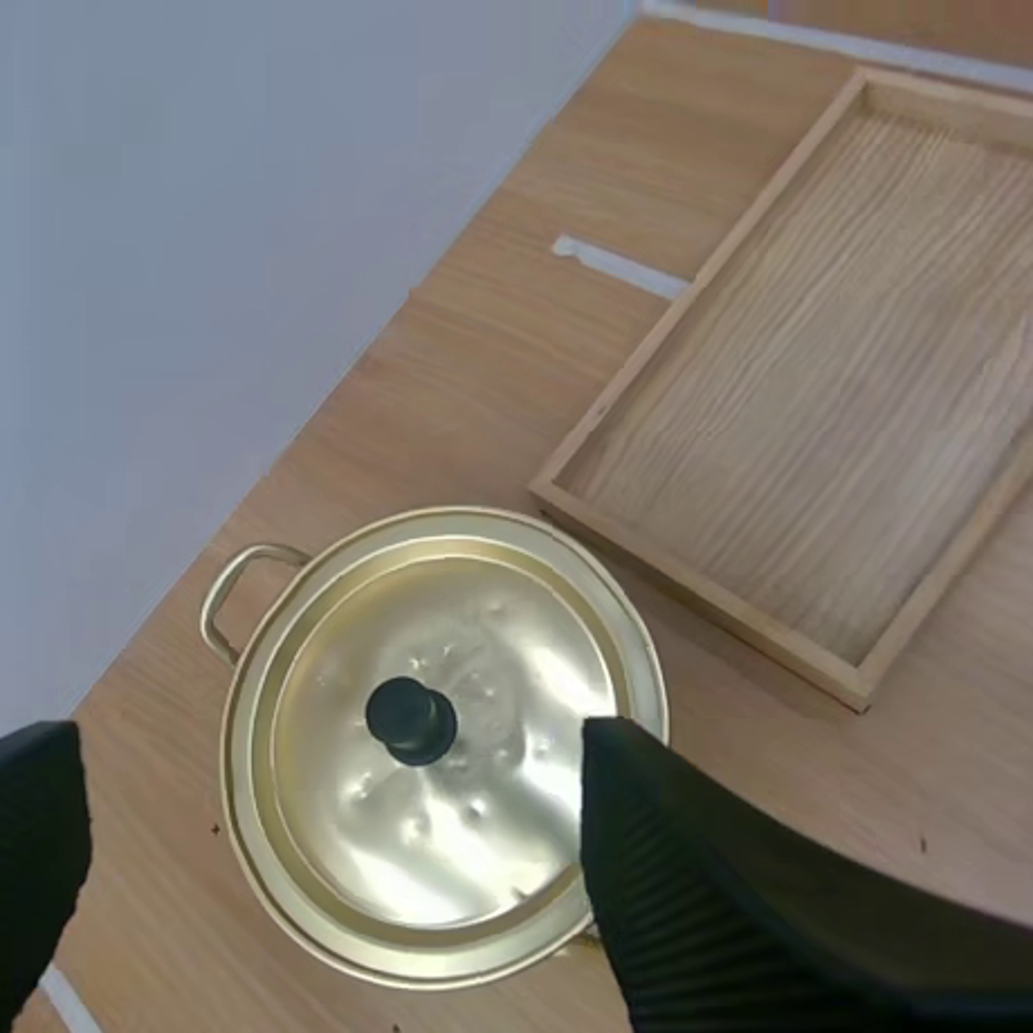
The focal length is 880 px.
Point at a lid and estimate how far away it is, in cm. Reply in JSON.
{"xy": [474, 744], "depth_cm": 29.9}
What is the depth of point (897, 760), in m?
0.316
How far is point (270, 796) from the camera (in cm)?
32.8
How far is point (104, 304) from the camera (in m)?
0.359
